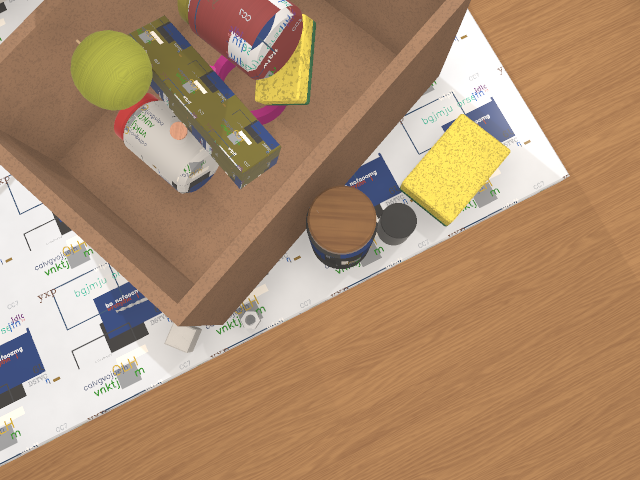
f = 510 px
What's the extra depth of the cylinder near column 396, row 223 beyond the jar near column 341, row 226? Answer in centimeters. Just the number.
7.7

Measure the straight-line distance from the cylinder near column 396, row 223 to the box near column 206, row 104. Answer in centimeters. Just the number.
23.2

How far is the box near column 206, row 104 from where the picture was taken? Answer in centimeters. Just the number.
50.5

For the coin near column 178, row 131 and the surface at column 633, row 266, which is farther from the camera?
surface at column 633, row 266

